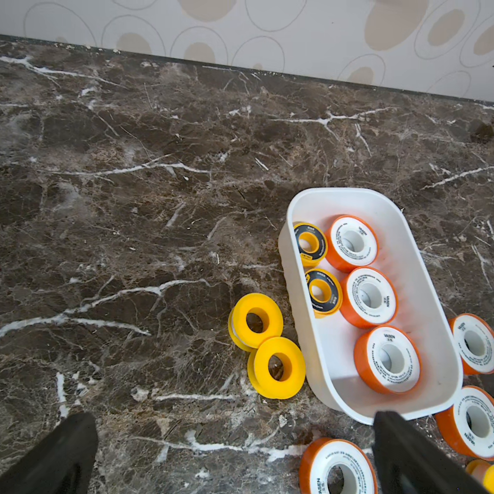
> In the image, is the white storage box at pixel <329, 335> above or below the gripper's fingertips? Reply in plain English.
The white storage box at pixel <329, 335> appears above the gripper's fingertips in the image.
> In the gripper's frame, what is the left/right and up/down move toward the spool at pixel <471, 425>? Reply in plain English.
The alignment correction needed for the spool at pixel <471, 425> in the gripper's own frame is 28.6 cm to the right and 23.4 cm down.
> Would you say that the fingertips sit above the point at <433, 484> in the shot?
Yes.
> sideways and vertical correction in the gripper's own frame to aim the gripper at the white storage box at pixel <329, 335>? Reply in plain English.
To center the white storage box at pixel <329, 335> on the tool axis, the gripper moves 11.9 cm to the right and 15.1 cm down.
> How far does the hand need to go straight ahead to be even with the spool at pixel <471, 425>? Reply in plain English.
Projected onto the approach axis, the distance from the fingertips to the spool at pixel <471, 425> comes to 16.6 cm.
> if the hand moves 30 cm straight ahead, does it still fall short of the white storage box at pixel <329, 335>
no
